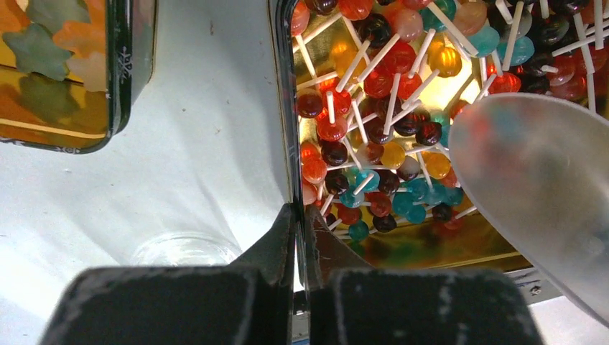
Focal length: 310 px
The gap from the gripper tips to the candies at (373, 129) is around 2 in.
